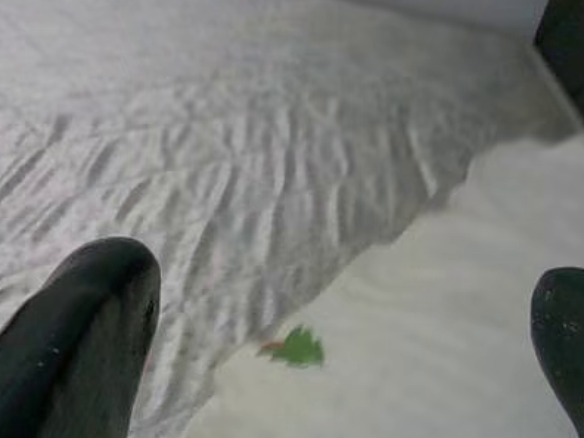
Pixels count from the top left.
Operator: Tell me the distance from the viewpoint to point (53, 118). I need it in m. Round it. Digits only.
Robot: 0.77
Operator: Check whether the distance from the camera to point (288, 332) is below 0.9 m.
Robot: yes
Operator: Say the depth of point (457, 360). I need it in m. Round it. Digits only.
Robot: 0.37
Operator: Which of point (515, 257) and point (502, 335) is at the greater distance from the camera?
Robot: point (515, 257)
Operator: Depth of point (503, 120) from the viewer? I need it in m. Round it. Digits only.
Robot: 1.02
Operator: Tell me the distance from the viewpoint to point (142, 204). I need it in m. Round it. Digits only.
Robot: 0.67
